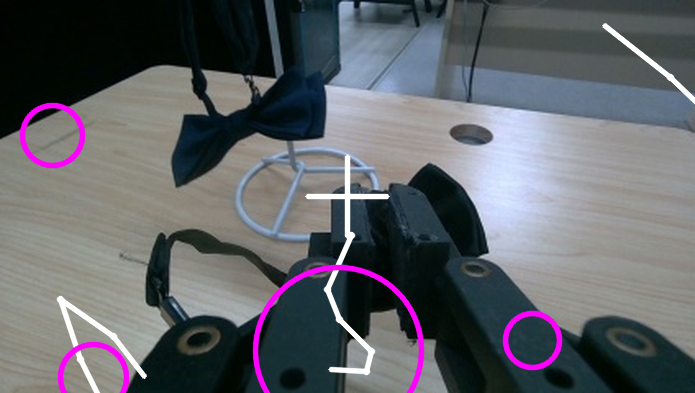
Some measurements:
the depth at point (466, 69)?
143.4 cm
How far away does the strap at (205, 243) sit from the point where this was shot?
29.8 cm
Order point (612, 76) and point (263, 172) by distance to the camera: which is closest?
point (263, 172)
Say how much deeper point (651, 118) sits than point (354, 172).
132.4 cm
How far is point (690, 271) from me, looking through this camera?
26.4 cm
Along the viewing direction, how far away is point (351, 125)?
44.2 cm
